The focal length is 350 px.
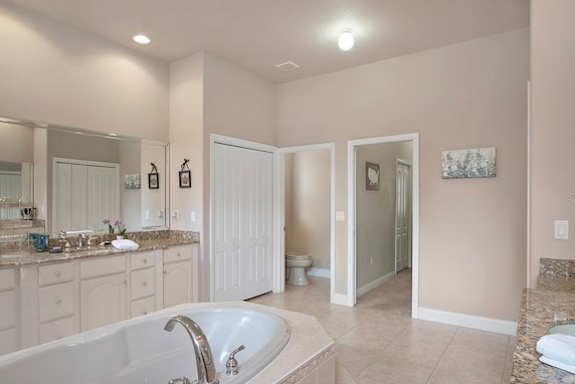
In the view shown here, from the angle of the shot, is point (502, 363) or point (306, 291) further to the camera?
point (306, 291)

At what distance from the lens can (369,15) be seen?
3.01 metres

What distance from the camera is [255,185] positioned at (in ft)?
14.7

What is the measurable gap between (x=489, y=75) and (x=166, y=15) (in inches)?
120

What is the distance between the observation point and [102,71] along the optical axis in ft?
11.3

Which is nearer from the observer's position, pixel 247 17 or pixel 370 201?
pixel 247 17

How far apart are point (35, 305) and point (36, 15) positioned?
241 cm

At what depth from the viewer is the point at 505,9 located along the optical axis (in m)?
2.89

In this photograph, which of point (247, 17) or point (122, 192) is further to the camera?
point (122, 192)

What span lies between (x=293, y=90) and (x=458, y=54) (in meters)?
2.01

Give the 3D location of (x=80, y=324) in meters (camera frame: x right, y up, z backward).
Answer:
(-1.64, -1.05, -2.72)

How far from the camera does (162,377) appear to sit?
202cm

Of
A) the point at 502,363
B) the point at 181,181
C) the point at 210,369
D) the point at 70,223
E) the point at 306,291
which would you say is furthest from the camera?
the point at 306,291

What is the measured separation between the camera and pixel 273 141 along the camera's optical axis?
15.6 feet

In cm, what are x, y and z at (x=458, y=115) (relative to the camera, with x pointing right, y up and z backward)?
(173, 77, -351)

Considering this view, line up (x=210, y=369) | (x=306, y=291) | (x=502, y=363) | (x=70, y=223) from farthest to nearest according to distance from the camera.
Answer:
(x=306, y=291), (x=70, y=223), (x=502, y=363), (x=210, y=369)

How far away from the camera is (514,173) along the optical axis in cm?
322

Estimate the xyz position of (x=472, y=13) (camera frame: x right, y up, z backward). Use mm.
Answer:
(1567, 1505, -2963)

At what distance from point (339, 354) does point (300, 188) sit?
11.8ft

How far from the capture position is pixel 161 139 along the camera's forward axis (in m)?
4.00

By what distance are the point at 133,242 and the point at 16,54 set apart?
184 cm

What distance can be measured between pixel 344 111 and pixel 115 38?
2.58m

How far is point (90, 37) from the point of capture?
336 centimetres
